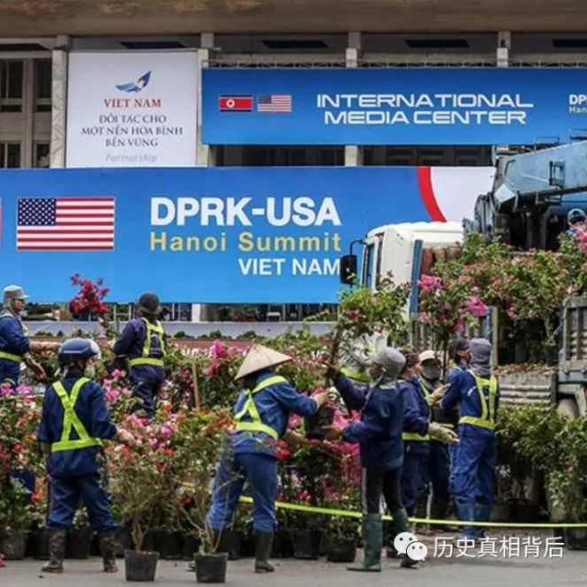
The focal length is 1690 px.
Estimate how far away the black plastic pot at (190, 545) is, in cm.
1324.2
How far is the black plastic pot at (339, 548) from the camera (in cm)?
1315.6
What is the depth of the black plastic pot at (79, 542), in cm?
1316.4
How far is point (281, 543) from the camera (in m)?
13.375
